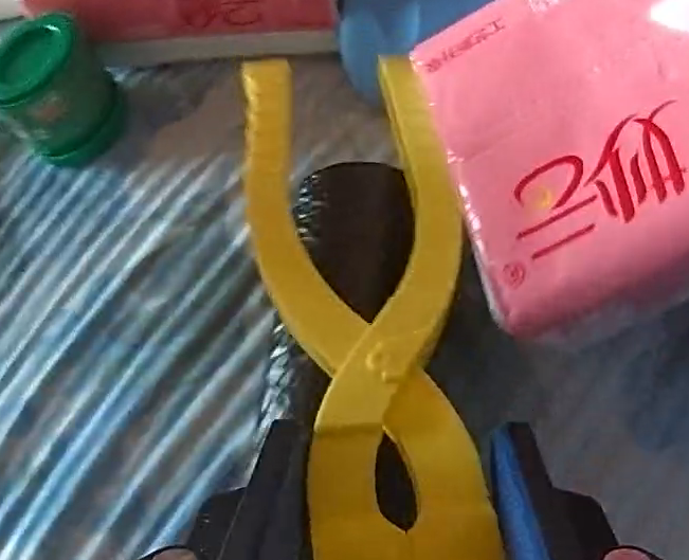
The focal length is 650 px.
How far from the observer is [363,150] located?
17.7 centimetres

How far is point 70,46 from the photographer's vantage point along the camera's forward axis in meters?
0.167

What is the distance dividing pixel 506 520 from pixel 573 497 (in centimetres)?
1.1

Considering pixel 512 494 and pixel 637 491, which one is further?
pixel 637 491

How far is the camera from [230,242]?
0.566 ft

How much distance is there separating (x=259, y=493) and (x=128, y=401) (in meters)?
0.079

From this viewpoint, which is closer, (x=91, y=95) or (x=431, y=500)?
(x=431, y=500)

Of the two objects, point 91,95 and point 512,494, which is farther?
point 91,95

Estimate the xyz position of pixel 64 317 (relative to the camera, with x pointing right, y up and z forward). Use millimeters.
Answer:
(-79, -10, 172)

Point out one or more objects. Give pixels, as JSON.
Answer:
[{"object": "pink tissue pack", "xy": [680, 119]}]

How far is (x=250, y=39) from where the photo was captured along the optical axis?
0.613 ft

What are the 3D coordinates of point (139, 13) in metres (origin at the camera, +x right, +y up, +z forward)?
(-0.064, 0.081, 0.182)

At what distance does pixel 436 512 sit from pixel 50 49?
0.162 metres

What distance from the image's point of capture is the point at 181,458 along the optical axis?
15.1 centimetres

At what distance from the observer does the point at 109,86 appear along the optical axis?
189 mm

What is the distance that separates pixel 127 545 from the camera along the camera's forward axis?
5.68 inches

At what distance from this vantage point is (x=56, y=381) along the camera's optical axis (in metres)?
0.165

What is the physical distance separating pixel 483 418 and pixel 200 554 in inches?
3.23
